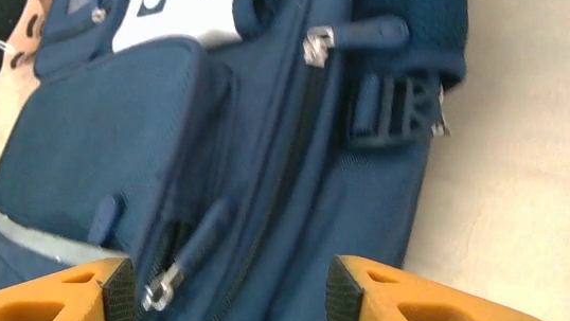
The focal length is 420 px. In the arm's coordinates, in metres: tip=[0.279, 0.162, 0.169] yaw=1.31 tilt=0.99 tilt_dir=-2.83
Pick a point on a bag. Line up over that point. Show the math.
Bag: pixel (250, 53)
Going straight down, the gripper lands at: (429, 266)
Offset right in the image ≈ -0.043 m
Offset up in the image ≈ 0.096 m
Image right, in the arm's axes = (cos(yaw), sin(yaw)) = (cos(1.31), sin(1.31)) = (0.258, 0.966)
Image up, in the arm's axes = (-sin(yaw), cos(yaw)) = (-0.966, 0.258)
Move = offset right · image right + offset up · image up = -0.043 · (0.258, 0.966) + 0.096 · (-0.966, 0.258) = (-0.104, -0.017) m
Goal = tip + move = (0.279, 0.162) + (-0.104, -0.017) = (0.175, 0.145) m
Length of the move = √((-0.104)² + (-0.017)²) = 0.105 m
Lined up before the move (within 0.02 m)? 0.105 ≥ 0.02, so no
